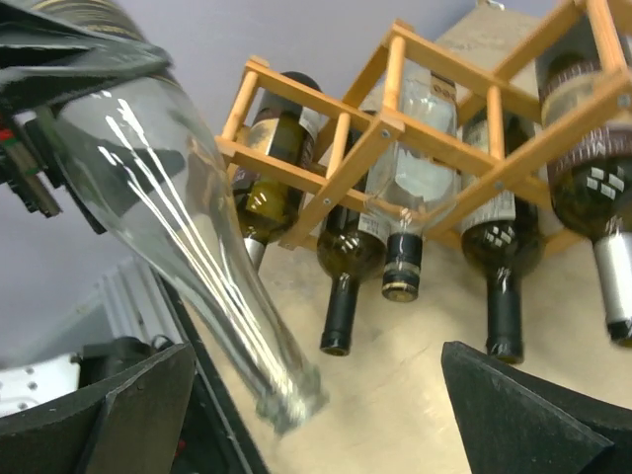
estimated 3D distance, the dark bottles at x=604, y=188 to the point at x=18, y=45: 14.2 in
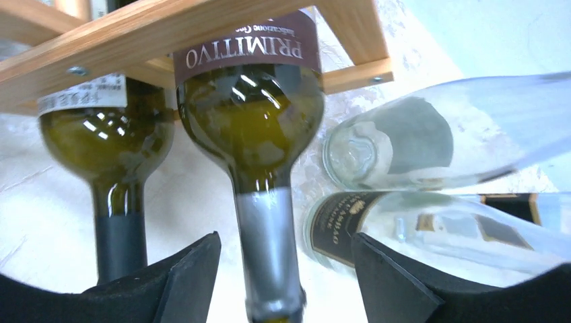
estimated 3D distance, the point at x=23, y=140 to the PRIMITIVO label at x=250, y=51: 9.2 in
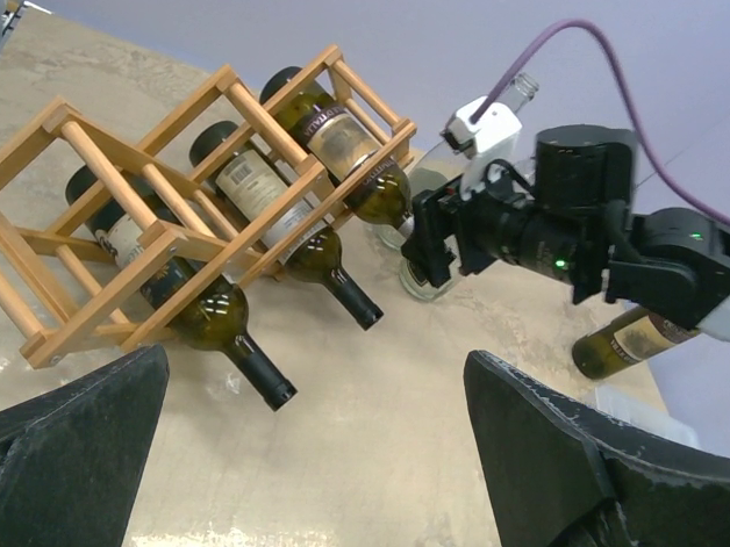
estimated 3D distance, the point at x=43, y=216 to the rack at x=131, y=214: 11.5 in
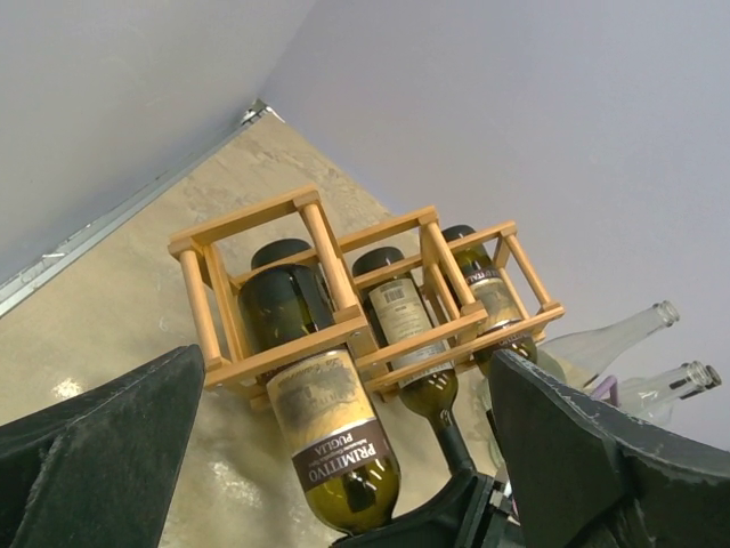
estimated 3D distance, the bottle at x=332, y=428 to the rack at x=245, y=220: 7.0 in
